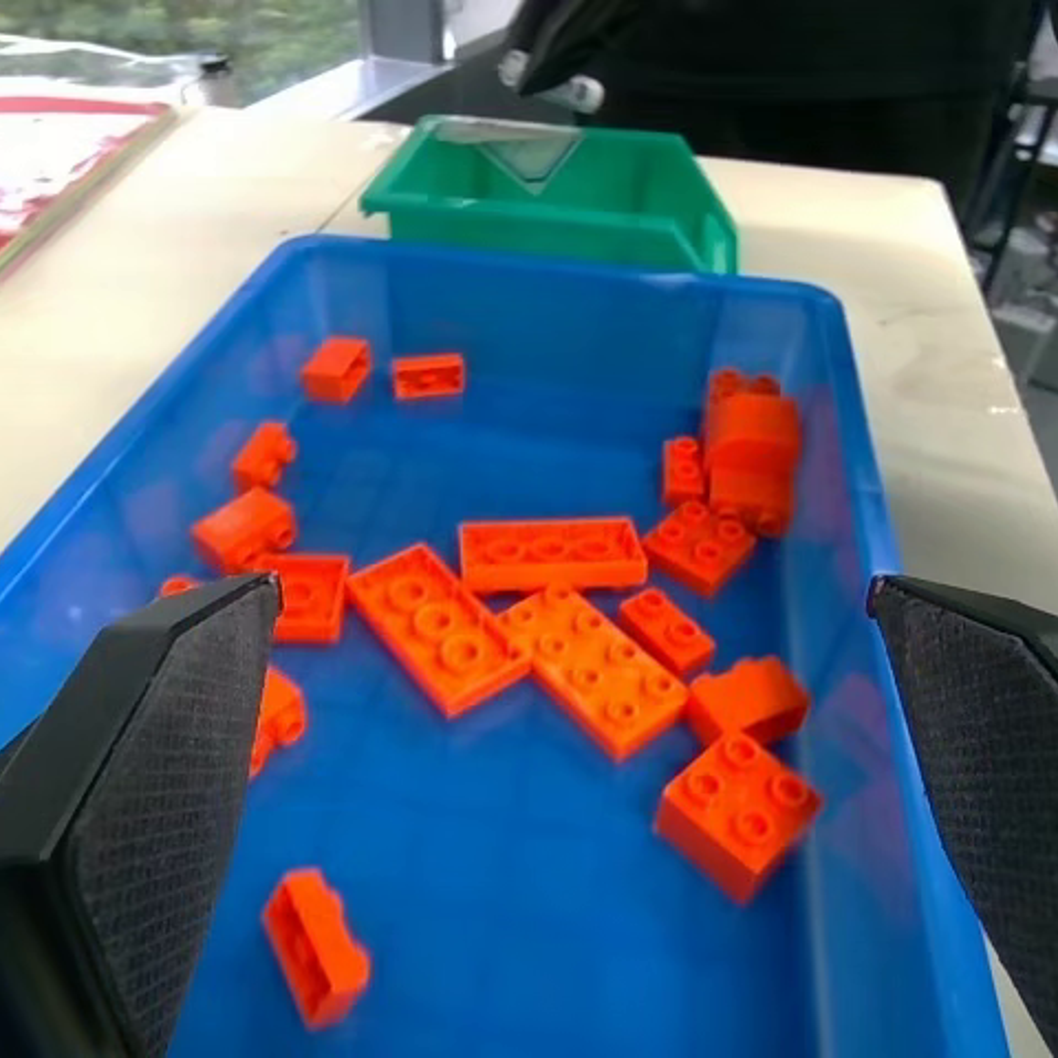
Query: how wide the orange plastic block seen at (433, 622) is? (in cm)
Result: My estimate is 3.1 cm.
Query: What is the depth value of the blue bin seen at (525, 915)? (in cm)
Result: I'd say 21.5 cm.
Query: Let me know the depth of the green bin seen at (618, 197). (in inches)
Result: 18.5 in or so.
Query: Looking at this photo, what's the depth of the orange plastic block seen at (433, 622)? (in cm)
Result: 27.2 cm from the camera.
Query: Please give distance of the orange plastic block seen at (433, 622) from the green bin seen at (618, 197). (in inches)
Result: Estimated: 11.9 in.
